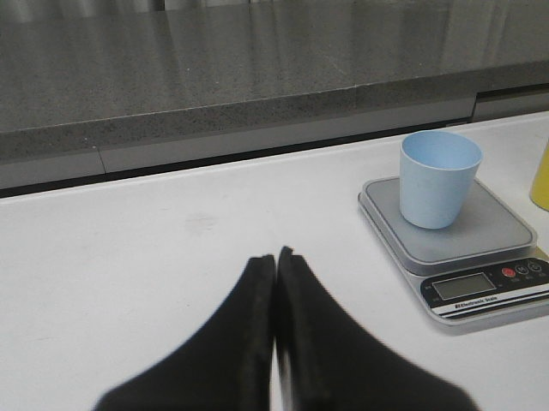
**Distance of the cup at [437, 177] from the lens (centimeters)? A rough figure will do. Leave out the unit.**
40

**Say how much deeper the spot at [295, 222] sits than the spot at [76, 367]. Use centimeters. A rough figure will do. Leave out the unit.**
15

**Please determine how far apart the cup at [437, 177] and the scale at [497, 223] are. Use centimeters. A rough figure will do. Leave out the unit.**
10

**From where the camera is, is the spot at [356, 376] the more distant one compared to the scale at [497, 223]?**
no

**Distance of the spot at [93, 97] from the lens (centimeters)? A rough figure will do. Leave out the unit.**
62

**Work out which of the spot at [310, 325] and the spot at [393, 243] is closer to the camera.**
spot at [310, 325]

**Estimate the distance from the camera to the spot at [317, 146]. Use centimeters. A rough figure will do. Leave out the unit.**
67

